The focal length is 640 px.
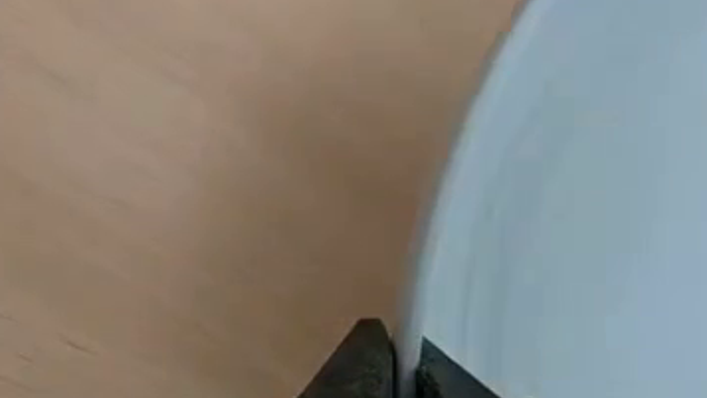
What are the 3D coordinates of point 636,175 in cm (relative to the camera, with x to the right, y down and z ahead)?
(5.5, -0.4, 12.8)

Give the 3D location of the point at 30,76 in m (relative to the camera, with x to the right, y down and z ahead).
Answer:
(-0.063, -0.024, 0.123)

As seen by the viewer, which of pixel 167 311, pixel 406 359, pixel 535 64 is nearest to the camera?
pixel 406 359

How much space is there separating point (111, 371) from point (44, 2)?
7.4 centimetres

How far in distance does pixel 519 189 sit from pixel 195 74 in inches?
2.85

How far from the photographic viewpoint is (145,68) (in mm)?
134

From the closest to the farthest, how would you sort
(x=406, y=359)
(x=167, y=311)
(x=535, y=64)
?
(x=406, y=359), (x=535, y=64), (x=167, y=311)

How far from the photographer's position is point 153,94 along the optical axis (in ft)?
0.442

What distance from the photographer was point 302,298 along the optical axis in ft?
0.486

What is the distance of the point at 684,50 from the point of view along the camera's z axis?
0.408 ft

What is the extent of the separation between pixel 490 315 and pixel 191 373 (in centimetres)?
6.4

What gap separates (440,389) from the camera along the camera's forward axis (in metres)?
0.079

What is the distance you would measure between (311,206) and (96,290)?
2.03 inches

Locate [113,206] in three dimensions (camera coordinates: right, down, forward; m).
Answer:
(-0.049, 0.002, 0.129)

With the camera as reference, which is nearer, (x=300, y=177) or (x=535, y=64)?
(x=535, y=64)

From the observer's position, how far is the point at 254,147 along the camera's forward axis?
145mm

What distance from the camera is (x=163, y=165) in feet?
0.442

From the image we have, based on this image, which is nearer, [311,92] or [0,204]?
[0,204]

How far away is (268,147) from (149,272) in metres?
0.039

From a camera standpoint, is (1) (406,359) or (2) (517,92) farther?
(2) (517,92)

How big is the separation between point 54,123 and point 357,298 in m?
0.078

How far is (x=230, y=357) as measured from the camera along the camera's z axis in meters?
0.138

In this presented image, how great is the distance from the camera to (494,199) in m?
0.116
